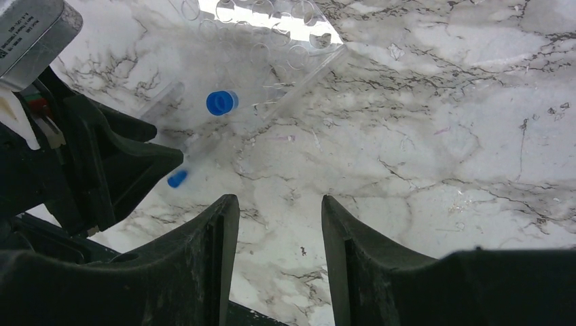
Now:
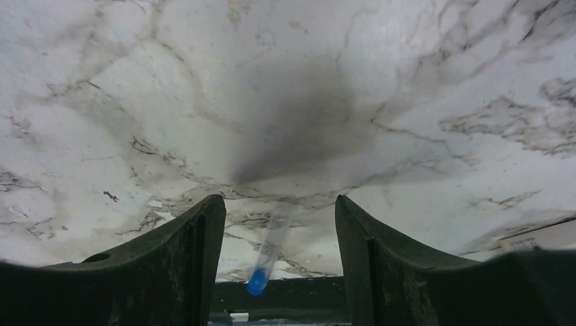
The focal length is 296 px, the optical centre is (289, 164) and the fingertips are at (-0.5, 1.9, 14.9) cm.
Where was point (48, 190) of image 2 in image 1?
[268, 229]
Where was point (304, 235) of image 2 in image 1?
out of view
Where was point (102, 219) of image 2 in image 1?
[282, 259]
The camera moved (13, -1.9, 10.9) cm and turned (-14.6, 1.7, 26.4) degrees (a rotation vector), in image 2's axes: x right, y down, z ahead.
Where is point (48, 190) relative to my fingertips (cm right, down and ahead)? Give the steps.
Match in image 1: (268, 229)
Lens distortion: small
Corrected for the turn = (268, 229) rotated by (14.6, -1.7, -26.4) degrees = (274, 160)
Disparity in x = 274 - 48 = 226 px
Pixels from centre = 274 - 289 = -15 px
Depth = (focal length * move right - pixels from centre * move ahead) / disparity = (296 * 13 - (-15) * 10.9) / 226 = (3848 - (-163.5)) / 226 = 4011.5 / 226 = 17.8 cm
Right of the camera ~ -14.8 cm
Down from the camera ~ 1.6 cm
Offset = (right, down, depth) - fingertips = (-14.8, 1.6, 17.8) - (-0.5, 1.9, 14.9) = (-14.3, -0.3, 2.9) cm
Would closing now pinch that exact spot? no
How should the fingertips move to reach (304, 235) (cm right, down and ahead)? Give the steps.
Match in image 1: out of view, so can't triangulate
Estimated depth ~ 18.6 cm
Right of the camera = (x - centre x) * depth / focal length = (304 - 289) * 18.6 / 296 = 0.9 cm
Down from the camera = (y - centre y) * depth / focal length = (235 - 164) * 18.6 / 296 = 4.5 cm
Offset = (right, down, depth) - fingertips = (0.9, 4.5, 18.6) - (-0.5, 1.9, 14.9) = (1.4, 2.6, 3.7) cm
Would closing now pinch that exact spot? no
